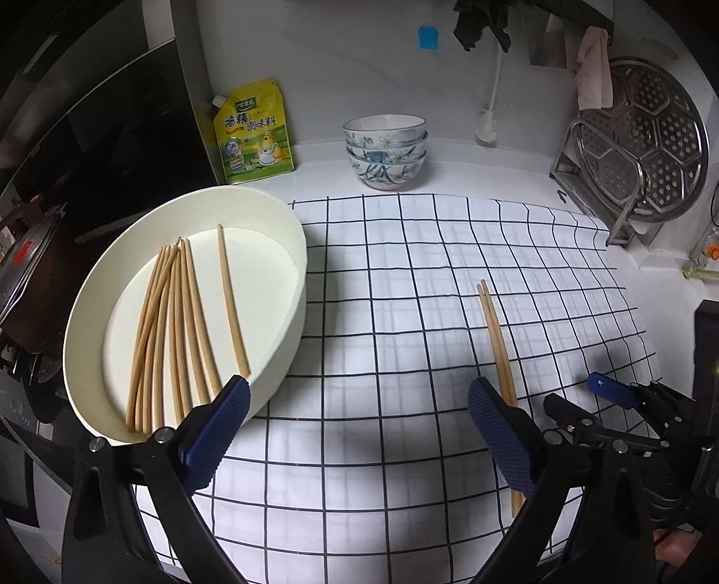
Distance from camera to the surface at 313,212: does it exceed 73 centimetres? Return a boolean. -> False
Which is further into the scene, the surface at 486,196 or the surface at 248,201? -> The surface at 486,196.
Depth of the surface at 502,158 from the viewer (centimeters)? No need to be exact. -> 44 centimetres.
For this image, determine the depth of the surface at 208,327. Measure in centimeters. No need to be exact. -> 23 centimetres.
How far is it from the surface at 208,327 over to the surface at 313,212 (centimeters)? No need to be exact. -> 20 centimetres.
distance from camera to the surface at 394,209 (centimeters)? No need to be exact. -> 34 centimetres.
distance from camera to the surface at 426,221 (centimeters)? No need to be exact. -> 34 centimetres.
